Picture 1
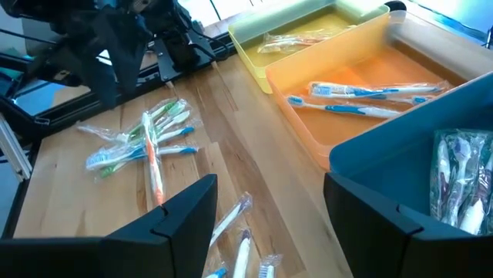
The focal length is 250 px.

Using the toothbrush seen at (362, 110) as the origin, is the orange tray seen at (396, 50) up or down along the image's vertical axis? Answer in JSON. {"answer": "up"}
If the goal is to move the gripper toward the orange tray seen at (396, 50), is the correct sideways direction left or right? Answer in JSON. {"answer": "right"}
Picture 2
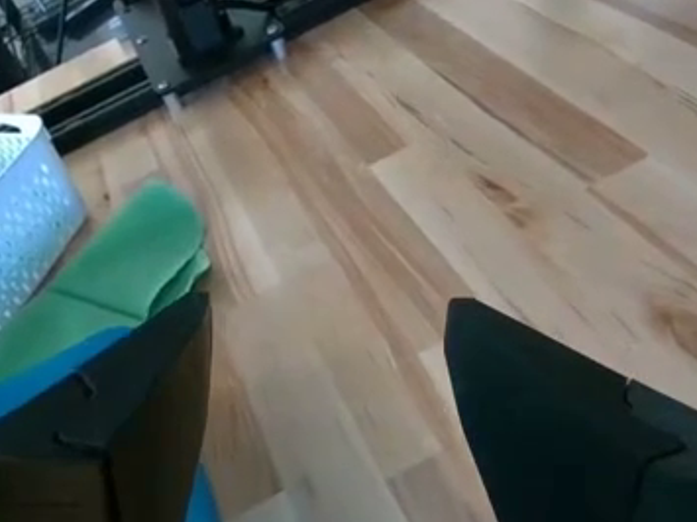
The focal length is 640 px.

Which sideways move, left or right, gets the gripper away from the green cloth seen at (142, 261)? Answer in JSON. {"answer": "right"}
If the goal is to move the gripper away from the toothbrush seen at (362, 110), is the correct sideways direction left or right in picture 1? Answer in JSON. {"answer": "left"}
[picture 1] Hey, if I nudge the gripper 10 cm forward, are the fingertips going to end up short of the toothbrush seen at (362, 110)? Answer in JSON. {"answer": true}
